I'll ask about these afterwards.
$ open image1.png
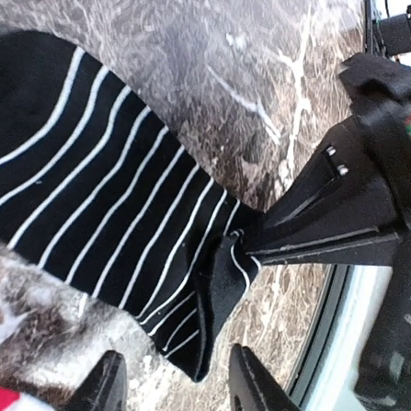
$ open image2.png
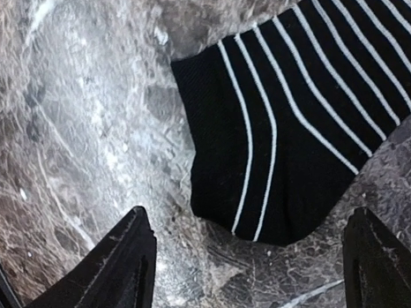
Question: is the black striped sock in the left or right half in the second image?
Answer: right

